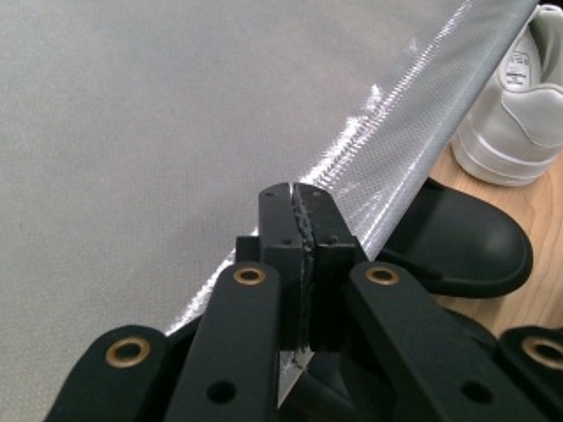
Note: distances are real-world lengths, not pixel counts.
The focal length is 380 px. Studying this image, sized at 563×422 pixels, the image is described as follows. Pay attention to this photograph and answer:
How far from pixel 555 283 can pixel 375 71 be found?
28.3 cm

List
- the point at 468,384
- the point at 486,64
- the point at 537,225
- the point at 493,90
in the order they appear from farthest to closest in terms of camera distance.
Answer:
the point at 537,225, the point at 493,90, the point at 486,64, the point at 468,384

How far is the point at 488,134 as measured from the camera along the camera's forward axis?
34.0 centimetres

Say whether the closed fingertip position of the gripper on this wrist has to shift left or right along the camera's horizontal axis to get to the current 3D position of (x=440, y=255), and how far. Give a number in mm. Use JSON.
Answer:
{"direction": "right", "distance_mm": 115}

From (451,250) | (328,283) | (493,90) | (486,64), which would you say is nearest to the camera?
(328,283)

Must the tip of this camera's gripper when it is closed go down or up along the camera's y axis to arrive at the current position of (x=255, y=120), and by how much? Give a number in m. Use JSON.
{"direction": "up", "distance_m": 0.044}

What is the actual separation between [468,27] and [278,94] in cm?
8.4

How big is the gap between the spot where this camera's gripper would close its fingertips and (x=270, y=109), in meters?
0.065

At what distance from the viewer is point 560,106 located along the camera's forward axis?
29.8 cm

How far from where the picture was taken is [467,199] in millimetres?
313

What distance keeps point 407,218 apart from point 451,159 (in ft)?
0.394

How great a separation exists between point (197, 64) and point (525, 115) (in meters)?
0.271

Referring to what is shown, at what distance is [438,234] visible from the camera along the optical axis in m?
0.297

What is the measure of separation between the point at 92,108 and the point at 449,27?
0.154m

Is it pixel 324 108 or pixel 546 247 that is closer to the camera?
pixel 324 108

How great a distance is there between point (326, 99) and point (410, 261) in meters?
0.161

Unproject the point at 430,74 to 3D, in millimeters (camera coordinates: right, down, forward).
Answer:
(57, -53, 152)

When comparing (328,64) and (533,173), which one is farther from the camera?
(533,173)

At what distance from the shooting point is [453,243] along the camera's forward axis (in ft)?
0.963

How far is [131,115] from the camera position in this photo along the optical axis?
0.151 metres

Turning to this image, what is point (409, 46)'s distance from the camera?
165 millimetres

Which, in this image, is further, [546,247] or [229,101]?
[546,247]

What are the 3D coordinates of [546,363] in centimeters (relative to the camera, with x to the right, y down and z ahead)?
(3.8, 2.2, 5.8)

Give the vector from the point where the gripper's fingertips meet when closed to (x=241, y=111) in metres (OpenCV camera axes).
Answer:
(-0.018, -0.048, 0.042)

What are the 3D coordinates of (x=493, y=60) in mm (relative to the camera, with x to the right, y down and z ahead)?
(81, -58, 152)

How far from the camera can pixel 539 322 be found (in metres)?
0.317

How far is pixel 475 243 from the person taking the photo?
294mm
